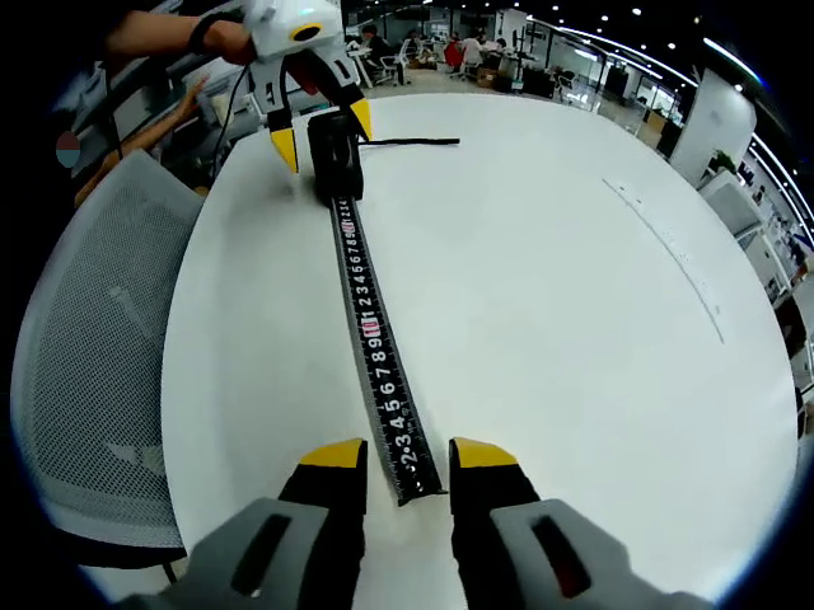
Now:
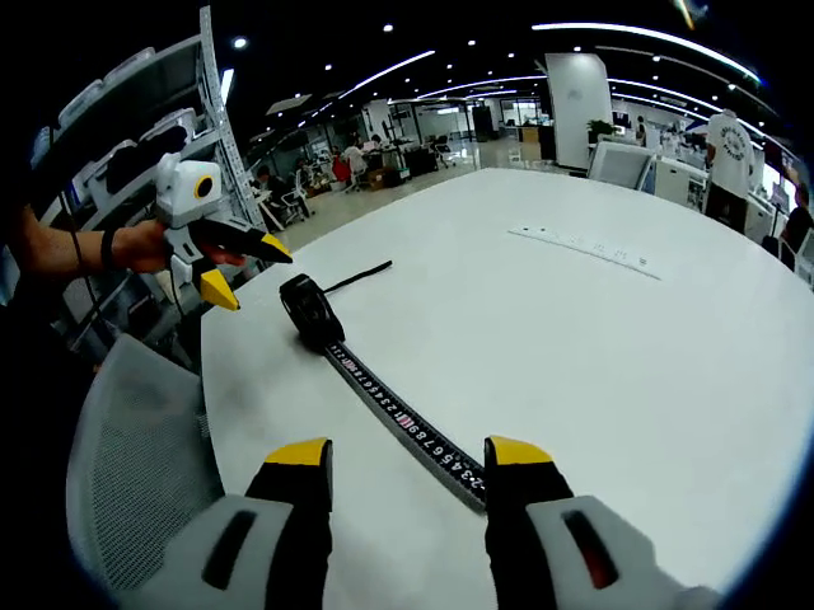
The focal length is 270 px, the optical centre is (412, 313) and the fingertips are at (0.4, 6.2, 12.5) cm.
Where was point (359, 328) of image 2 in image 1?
[385, 192]
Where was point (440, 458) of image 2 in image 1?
[385, 399]
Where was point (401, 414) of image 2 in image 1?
[371, 316]
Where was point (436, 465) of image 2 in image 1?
[374, 406]
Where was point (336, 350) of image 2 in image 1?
[344, 206]
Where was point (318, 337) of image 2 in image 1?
[331, 185]
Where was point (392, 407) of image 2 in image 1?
[366, 301]
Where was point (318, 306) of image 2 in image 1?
[342, 149]
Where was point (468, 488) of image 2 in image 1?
[393, 457]
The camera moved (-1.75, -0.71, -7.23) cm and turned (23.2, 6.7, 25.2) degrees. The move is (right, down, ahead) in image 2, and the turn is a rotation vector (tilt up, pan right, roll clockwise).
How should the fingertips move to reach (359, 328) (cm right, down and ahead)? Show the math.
Match in image 1: (385, 192)
Lens distortion: too large to triangulate
Depth by eye: about 34.4 cm
Right of the camera = (x - centre x) * depth / focal length = (359 - 412) * 34.4 / 270 = -6.8 cm
Down from the camera = (y - centre y) * depth / focal length = (328 - 313) * 34.4 / 270 = 1.9 cm
From the fingertips = (right, down, depth) - fingertips = (-6.8, 1.9, 34.4) - (0.4, 6.2, 12.5) = (-7.2, -4.3, 21.9) cm
If I closed now, would that point be between the fingertips? no
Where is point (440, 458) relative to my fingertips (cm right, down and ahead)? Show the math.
Match in image 1: (385, 399)
Lens distortion: too large to triangulate
Depth by eye: about 18.3 cm
Right of the camera: about 2.1 cm
Down from the camera: about 11.0 cm
From the fingertips = (right, down, depth) - fingertips = (2.1, 11.0, 18.3) - (0.4, 6.2, 12.5) = (1.7, 4.8, 5.8) cm
If I closed now, would that point be between the fingertips? no
